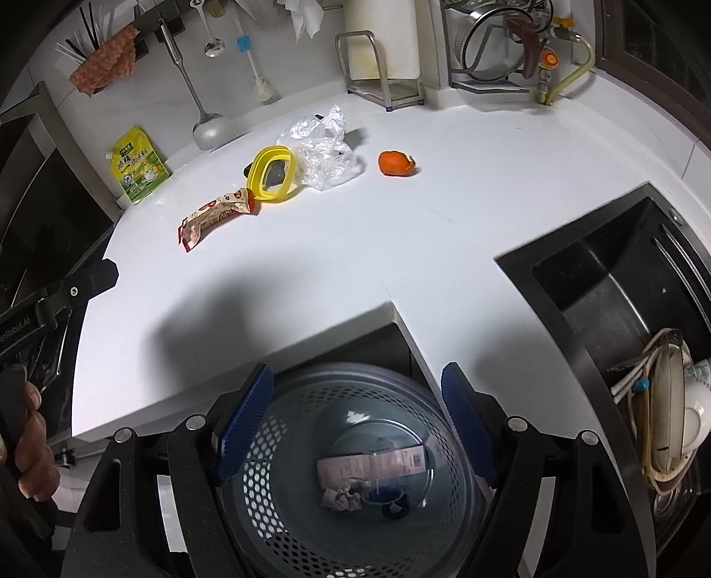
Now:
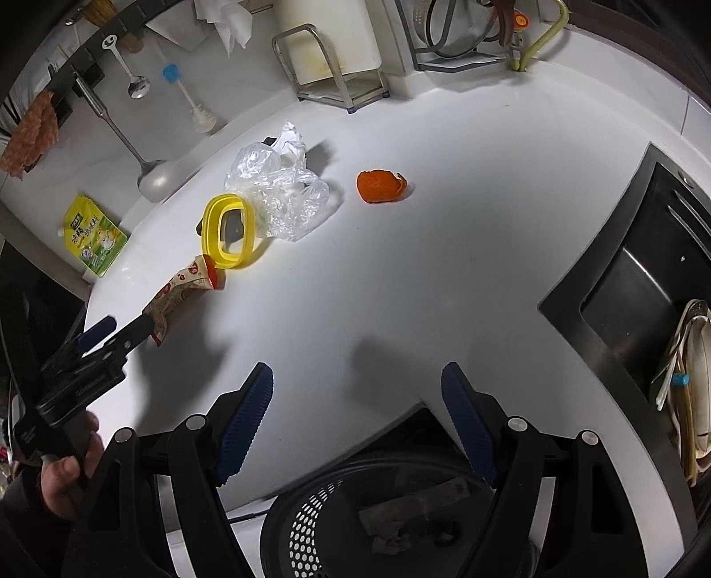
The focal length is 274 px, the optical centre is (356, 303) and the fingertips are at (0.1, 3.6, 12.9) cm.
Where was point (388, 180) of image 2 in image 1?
[401, 159]
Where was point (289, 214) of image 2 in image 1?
[322, 170]
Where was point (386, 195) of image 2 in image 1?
[398, 169]
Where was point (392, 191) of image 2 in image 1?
[403, 167]
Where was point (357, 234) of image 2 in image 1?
[370, 193]
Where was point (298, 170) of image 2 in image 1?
[337, 141]
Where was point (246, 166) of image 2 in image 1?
[298, 129]
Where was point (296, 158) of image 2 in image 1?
[336, 133]
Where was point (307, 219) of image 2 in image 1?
[335, 176]
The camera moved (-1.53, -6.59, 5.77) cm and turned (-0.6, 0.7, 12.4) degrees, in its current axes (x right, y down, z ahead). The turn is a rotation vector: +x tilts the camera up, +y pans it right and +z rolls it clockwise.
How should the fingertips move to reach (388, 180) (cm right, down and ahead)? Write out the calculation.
In image 1: (401, 159)
Lens distortion: too large to triangulate
Depth by eye ≈ 21.1 cm
Right of the camera ≈ 2.6 cm
Down from the camera ≈ -10.2 cm
Offset = (right, down, depth) − fingertips = (2.6, -10.2, 21.1) − (0.1, 3.6, 12.9) = (2.5, -13.8, 8.2) cm
If I closed now, would that point be between the fingertips? no
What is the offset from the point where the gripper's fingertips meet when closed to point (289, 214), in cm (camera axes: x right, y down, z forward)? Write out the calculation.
In image 1: (322, 170)
Lens distortion: too large to triangulate
Depth by eye ≈ 23.7 cm
Right of the camera ≈ -6.2 cm
Down from the camera ≈ -8.2 cm
Offset = (right, down, depth) − fingertips = (-6.2, -8.2, 23.7) − (0.1, 3.6, 12.9) = (-6.3, -11.8, 10.8) cm
If I closed now, would that point be between the fingertips? no
